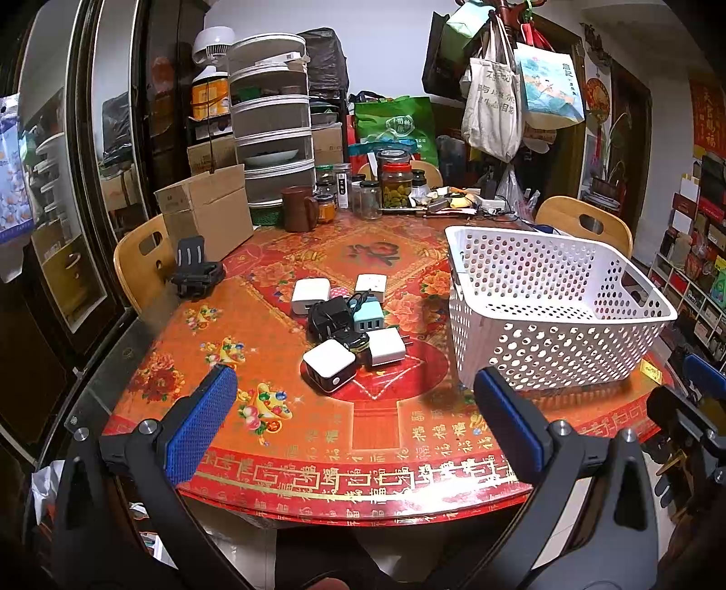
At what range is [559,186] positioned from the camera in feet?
5.92

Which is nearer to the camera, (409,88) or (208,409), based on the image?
(208,409)

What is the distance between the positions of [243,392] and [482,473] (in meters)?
0.28

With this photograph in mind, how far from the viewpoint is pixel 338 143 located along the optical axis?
3.700ft

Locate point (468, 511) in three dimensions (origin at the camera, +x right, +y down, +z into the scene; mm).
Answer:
(103, 208, 176)

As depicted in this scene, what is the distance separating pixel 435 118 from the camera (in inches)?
50.63

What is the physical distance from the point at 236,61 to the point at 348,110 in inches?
32.66

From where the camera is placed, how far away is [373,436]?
0.835ft

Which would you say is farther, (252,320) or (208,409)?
(252,320)

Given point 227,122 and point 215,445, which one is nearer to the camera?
point 215,445

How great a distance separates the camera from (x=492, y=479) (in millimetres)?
195

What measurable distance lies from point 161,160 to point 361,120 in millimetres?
987

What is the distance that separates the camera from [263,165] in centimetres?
75.3

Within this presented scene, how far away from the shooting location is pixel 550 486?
41 millimetres

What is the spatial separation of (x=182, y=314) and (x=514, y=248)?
58.0 centimetres

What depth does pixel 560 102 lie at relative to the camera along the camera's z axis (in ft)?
2.11

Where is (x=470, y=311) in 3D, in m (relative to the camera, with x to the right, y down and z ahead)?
(0.098, 0.022, 0.223)

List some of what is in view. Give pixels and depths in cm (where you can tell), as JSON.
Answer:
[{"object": "white perforated basket", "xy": [551, 313]}, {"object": "cardboard box", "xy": [206, 213], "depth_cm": 54.4}, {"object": "red patterned round table", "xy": [363, 480], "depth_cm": 21.3}, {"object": "brown mug", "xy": [296, 208], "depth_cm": 71.5}, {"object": "black clamp mount", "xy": [197, 272], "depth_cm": 47.7}]
